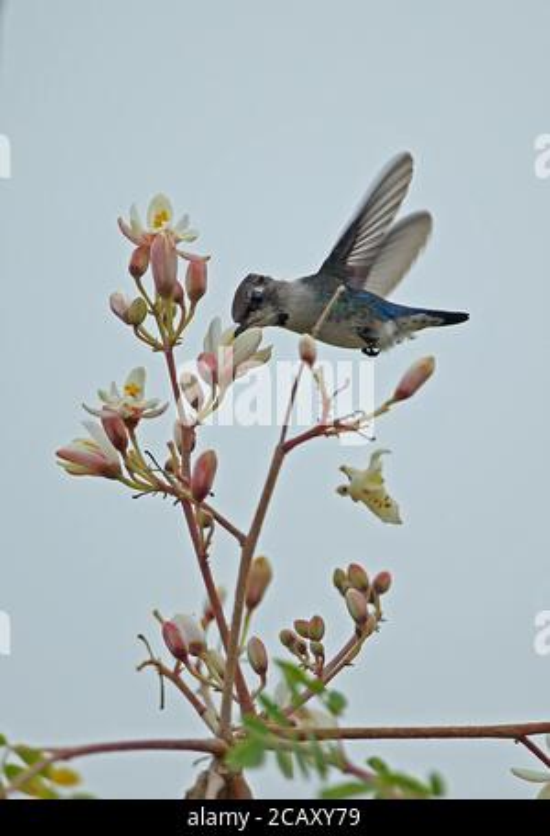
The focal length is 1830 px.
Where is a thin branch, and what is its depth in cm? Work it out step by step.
Position in the image: (253, 539)
Endpoints: (220, 730), (341, 286)
Apparent span = sqrt((341 - 220)^2 + (730 - 286)^2) = 460 px
Actual span: about 9.2 cm
Distance = focal length * actual span / apparent span = 1830 * 9.2 / 460 = 36.6 cm
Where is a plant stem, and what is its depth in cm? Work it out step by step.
Position in the image: (202, 556)
Endpoints: (165, 351), (246, 710)
Apparent span = sqrt((246 - 165)^2 + (710 - 351)^2) = 368 px
Actual span: about 7.6 cm
Distance = focal length * actual span / apparent span = 1830 * 7.6 / 368 = 37.8 cm
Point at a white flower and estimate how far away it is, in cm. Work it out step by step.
Position in the image: (129, 400)
Endpoints: (85, 404), (167, 404)
Apparent span = 167 - 85 = 82 px
Actual span: about 2.0 cm
Distance = focal length * actual span / apparent span = 1830 * 2.0 / 82 = 44.6 cm
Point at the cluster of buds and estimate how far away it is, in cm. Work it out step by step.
Position in the image: (164, 274)
Endpoints: (160, 195), (160, 347)
Apparent span = 347 - 195 = 152 px
Actual span: about 3.8 cm
Distance = focal length * actual span / apparent span = 1830 * 3.8 / 152 = 45.8 cm
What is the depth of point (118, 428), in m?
0.428
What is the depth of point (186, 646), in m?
0.409
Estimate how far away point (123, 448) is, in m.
0.428
